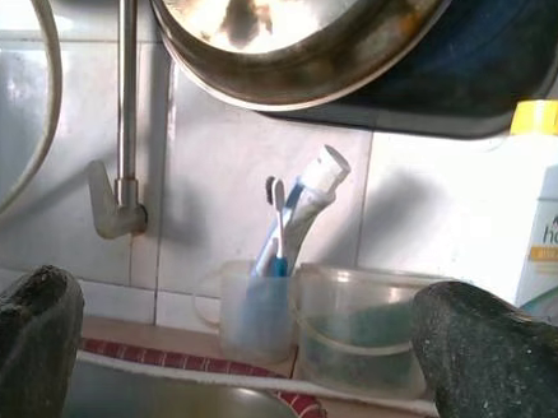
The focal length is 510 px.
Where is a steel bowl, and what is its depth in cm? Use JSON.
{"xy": [274, 40], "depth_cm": 37.3}
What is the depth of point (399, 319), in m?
0.360
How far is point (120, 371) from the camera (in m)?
0.439
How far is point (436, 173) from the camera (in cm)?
43.7
